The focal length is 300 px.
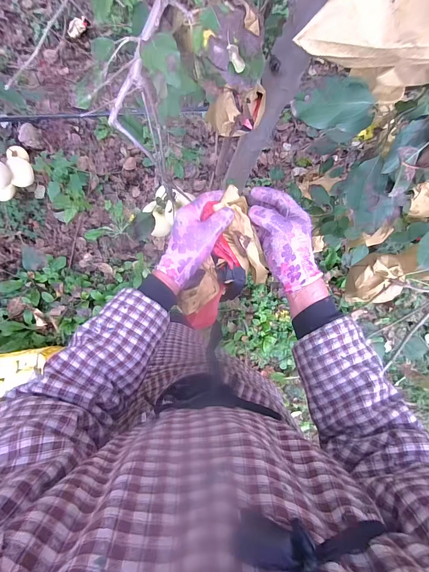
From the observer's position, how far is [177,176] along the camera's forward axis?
1406mm

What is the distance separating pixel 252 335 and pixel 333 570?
1101 millimetres

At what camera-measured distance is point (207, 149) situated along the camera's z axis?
4.667 ft

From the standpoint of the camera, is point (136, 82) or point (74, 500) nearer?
point (74, 500)

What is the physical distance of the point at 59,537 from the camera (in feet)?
0.56

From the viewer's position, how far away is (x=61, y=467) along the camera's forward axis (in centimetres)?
22.9

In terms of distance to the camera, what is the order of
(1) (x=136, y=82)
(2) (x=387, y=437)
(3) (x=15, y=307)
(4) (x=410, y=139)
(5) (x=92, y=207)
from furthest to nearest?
(5) (x=92, y=207)
(3) (x=15, y=307)
(1) (x=136, y=82)
(4) (x=410, y=139)
(2) (x=387, y=437)

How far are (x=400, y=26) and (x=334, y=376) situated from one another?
33.9cm

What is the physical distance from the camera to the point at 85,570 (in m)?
0.15

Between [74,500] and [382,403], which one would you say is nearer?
[74,500]

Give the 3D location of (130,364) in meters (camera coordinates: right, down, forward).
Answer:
(-0.106, 0.098, 0.371)

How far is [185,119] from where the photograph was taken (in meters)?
1.45

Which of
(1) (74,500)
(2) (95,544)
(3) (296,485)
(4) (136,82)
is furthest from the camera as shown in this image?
(4) (136,82)

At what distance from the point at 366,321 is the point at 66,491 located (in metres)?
1.34

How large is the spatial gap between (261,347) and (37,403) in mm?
1035

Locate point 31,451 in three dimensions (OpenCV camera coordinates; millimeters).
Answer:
(-152, 137, 246)

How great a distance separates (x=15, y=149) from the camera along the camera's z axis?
123.2 centimetres

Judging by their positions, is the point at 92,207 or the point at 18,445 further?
the point at 92,207

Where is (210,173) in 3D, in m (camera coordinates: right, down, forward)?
(-0.017, -0.537, 1.412)

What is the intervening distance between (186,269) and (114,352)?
145 mm

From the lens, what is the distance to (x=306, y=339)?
389 mm

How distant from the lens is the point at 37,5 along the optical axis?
1.47 metres

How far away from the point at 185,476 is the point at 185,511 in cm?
2.6
